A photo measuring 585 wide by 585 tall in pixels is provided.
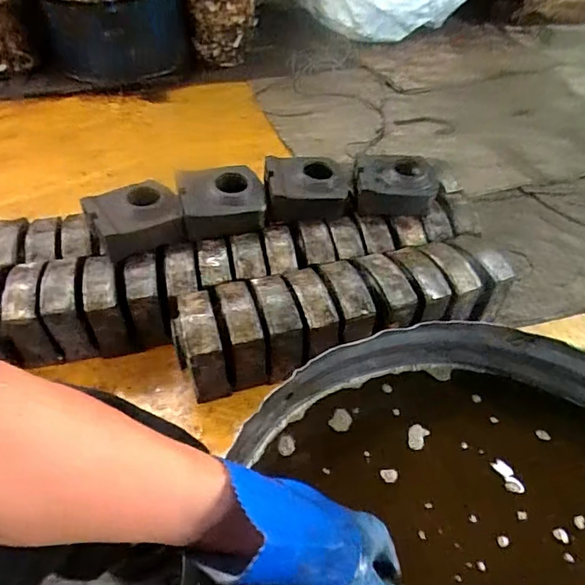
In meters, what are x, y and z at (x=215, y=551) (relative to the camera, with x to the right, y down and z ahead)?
(-0.055, 0.185, 0.344)

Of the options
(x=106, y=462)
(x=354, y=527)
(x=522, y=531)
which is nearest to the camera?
(x=106, y=462)

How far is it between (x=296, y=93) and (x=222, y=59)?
0.440 metres

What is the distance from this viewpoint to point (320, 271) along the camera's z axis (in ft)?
3.313

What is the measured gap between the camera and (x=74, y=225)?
1113mm

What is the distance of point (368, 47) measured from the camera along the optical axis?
235.5 centimetres

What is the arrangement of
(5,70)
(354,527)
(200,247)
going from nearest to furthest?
(354,527) < (200,247) < (5,70)

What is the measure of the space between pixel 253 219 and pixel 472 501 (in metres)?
0.739

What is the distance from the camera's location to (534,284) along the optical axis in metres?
1.266

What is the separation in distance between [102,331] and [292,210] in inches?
19.21

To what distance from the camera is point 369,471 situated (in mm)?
558

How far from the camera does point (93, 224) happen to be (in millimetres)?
1003

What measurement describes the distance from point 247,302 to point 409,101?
1.449m

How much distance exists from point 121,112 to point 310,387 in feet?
5.461

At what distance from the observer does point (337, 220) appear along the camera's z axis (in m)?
1.125

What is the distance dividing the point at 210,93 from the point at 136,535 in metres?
2.217

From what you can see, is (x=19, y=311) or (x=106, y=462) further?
(x=19, y=311)

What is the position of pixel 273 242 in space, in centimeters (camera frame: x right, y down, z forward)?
(-4.2, -11.3, 108.4)

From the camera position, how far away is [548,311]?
1.196 m

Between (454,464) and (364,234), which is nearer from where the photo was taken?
(454,464)

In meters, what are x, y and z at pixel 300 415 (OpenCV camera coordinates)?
(0.010, 0.156, 0.610)

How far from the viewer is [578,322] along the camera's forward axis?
1178 mm

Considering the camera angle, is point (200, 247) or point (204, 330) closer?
point (204, 330)
